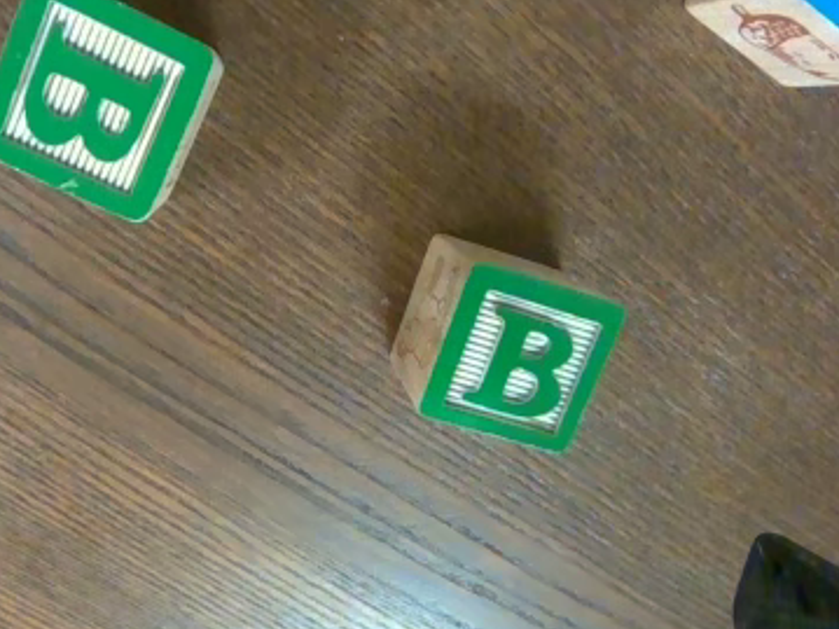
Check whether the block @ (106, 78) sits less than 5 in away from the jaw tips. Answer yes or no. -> Yes.
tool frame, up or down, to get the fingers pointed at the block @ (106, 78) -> Up.
